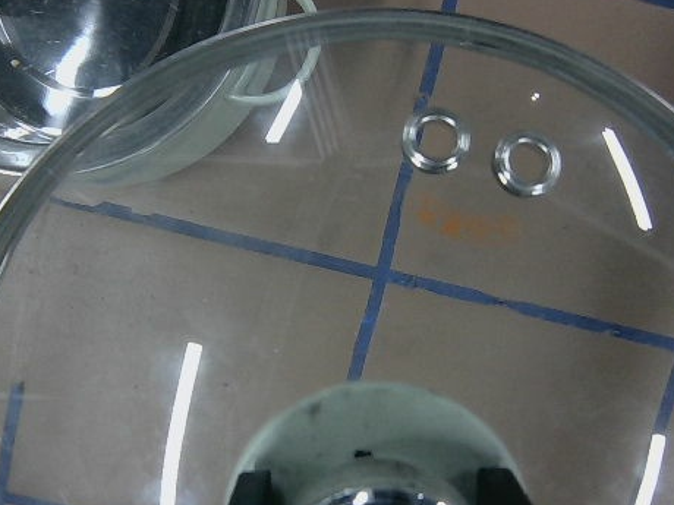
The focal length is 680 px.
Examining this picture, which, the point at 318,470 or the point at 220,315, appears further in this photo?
the point at 220,315

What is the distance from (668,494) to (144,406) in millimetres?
404

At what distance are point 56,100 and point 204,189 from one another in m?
0.115

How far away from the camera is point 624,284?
0.507 metres

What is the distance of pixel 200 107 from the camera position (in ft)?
1.167

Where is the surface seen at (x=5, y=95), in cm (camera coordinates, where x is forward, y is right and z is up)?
(42.0, -20.6, 9.8)

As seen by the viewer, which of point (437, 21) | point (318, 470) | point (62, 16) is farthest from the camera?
point (62, 16)

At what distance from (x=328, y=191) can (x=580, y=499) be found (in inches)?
12.02

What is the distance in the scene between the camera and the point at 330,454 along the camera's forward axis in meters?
0.147

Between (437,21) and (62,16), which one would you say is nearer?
(437,21)

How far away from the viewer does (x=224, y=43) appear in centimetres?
19.1

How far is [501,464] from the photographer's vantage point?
15.0 cm

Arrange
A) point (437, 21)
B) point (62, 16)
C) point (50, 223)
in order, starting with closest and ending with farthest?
point (437, 21), point (62, 16), point (50, 223)

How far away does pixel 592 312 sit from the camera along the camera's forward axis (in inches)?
20.02

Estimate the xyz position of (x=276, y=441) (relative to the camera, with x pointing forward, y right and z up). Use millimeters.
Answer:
(151, -14, -42)

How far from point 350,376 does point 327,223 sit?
0.383 ft

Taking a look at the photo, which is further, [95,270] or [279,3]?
[95,270]

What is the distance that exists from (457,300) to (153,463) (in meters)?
0.256

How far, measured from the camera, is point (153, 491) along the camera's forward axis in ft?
1.653

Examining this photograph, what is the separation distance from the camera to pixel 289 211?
0.496 m

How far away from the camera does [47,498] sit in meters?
0.502

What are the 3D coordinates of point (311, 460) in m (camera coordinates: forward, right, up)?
(0.146, -0.006, -0.045)

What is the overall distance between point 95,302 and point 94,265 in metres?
0.027
